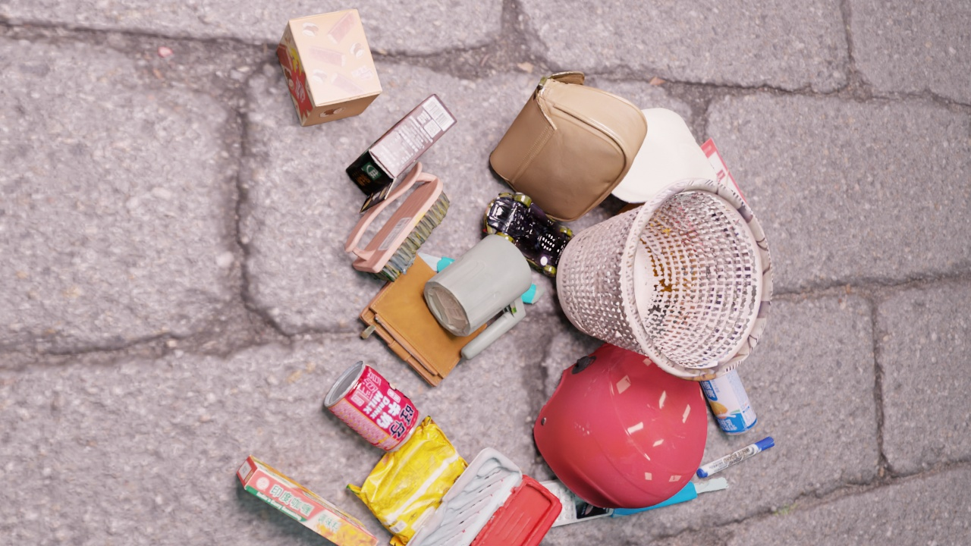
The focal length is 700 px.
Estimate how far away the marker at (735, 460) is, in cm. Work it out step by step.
Opposite edges: (696, 474), (773, 440)
Physical size parallel to the image plane ~ 12.7 cm
Size in pixels = sqrt((773 - 696)**2 + (474 - 440)**2) = 84 px
Distance = focal length * physical size / size in pixels = 700 * 12.7 / 84 = 105.8 cm
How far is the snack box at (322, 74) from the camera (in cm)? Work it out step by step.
Opposite edges: (311, 15), (343, 118)
Physical size parallel to the image plane ~ 12.1 cm
Size in pixels = sqrt((343 - 311)**2 + (118 - 15)**2) = 108 px
Distance = focal length * physical size / size in pixels = 700 * 12.1 / 108 = 78.4 cm
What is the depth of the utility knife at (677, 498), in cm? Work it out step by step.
Opposite edges: (612, 516), (726, 479)
Physical size parallel to the image plane ~ 17.1 cm
Size in pixels = sqrt((726 - 612)**2 + (516 - 479)**2) = 120 px
Distance = focal length * physical size / size in pixels = 700 * 17.1 / 120 = 99.8 cm
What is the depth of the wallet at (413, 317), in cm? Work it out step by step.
Opposite edges: (385, 284), (460, 359)
Physical size parallel to the image plane ~ 12.8 cm
Size in pixels = sqrt((460 - 385)**2 + (359 - 284)**2) = 106 px
Distance = focal length * physical size / size in pixels = 700 * 12.8 / 106 = 84.5 cm
